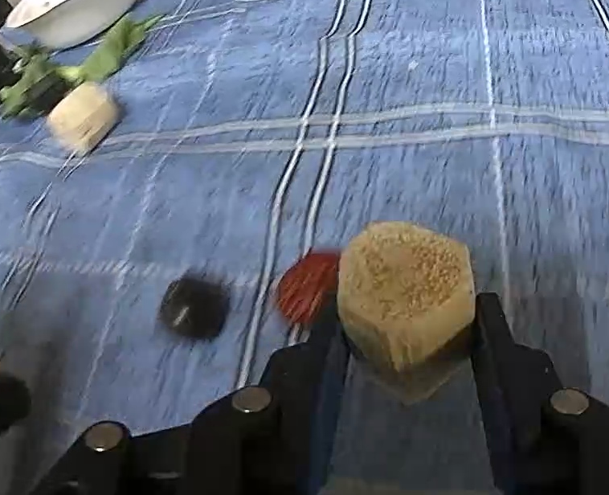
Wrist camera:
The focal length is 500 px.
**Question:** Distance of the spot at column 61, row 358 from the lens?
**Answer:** 7.0 in

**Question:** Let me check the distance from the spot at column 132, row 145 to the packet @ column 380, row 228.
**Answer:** not visible

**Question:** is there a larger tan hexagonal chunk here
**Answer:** yes

